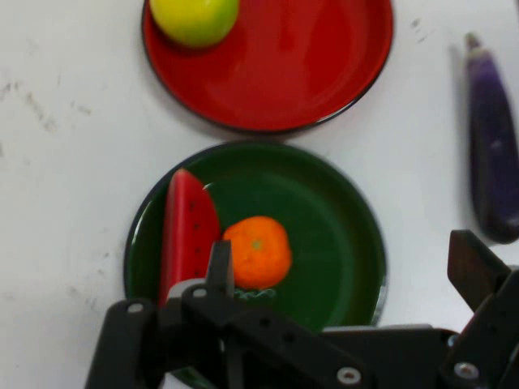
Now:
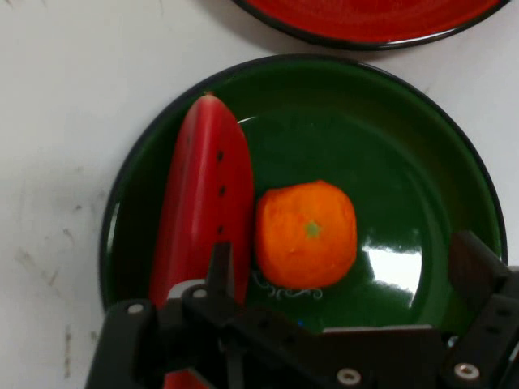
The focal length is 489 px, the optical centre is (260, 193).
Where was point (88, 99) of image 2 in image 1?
[108, 184]
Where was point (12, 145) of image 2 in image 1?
[60, 219]
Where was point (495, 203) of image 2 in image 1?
[376, 220]
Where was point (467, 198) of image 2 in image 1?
[359, 219]
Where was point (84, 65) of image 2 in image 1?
[104, 163]
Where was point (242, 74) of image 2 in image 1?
[205, 156]
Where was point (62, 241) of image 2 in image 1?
[97, 278]
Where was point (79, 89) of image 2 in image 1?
[102, 178]
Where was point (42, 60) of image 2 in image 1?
[77, 163]
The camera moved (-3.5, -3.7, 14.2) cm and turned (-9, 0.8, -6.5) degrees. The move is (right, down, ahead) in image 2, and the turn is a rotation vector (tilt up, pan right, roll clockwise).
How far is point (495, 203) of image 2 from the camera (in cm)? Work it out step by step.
In image 1: (376, 220)
Lens distortion: small
With the camera's turn undone = (376, 220) rotated by (9, -0.8, 6.5) degrees = (370, 156)
Parallax in x = 370 - 495 = -125 px
Pixels from centre = 370 - 260 = 110 px
Depth = (focal length × move right - pixels from centre × move ahead) / parallax = (489 × (-3.5) - 110 × 14.2) / (-125) = (-1711.5 - 1562) / (-125) = -3273.5 / (-125) = 26.2 cm
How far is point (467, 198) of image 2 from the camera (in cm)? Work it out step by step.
In image 1: (359, 219)
Lens distortion: small
With the camera's turn undone = (359, 219) rotated by (9, -0.8, 6.5) degrees = (353, 153)
Parallax in x = 353 - 467 = -114 px
Pixels from centre = 353 - 260 = 93 px
Depth = (focal length × move right - pixels from centre × move ahead) / parallax = (489 × (-3.5) - 93 × 14.2) / (-114) = (-1711.5 - 1320.6) / (-114) = -3032.1 / (-114) = 26.6 cm
